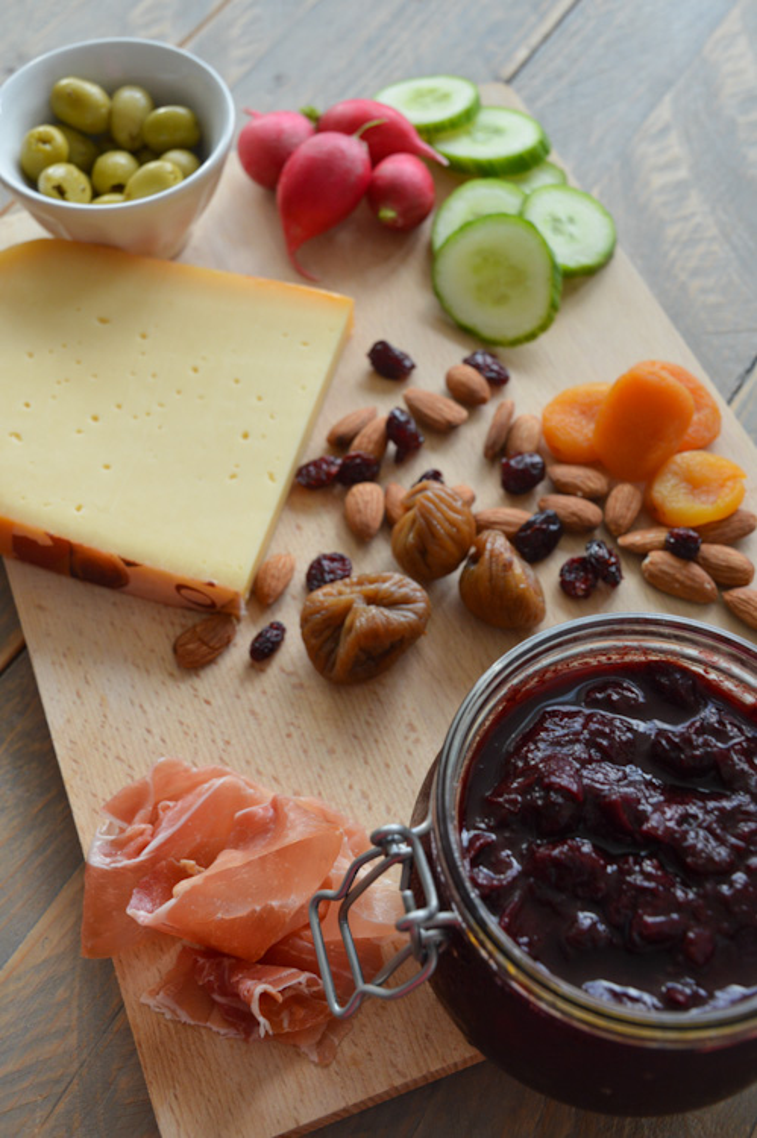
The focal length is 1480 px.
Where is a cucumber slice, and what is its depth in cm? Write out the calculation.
Position in the image: (498, 279)
Edges: (458, 229), (539, 334)
Span in pixels = √((539 − 458)² + (334 − 229)²) = 133 px
Real span ≈ 5.0 cm
Depth = focal length × real span / span in pixels = 1480 × 5.0 / 133 = 55.6 cm
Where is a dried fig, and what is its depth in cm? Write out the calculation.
Position in the image: (363, 624)
Edges: (307, 651), (425, 594)
Span in pixels = √((425 − 307)² + (651 − 594)²) = 131 px
Real span ≈ 4.4 cm
Depth = focal length × real span / span in pixels = 1480 × 4.4 / 131 = 49.7 cm
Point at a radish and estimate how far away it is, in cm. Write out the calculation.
Position in the image: (320, 187)
Edges: (287, 251), (348, 135)
Span in pixels = √((348 − 287)² + (251 − 135)²) = 131 px
Real span ≈ 5.0 cm
Depth = focal length × real span / span in pixels = 1480 × 5.0 / 131 = 56.5 cm
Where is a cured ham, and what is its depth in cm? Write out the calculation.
Position in the image: (231, 902)
Edges: (106, 804), (346, 993)
Span in pixels = √((346 − 106)² + (993 − 804)²) = 305 px
Real span ≈ 9.2 cm
Depth = focal length × real span / span in pixels = 1480 × 9.2 / 305 = 44.6 cm
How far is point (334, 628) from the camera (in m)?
0.490
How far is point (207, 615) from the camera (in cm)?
51.7
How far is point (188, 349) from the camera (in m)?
0.545
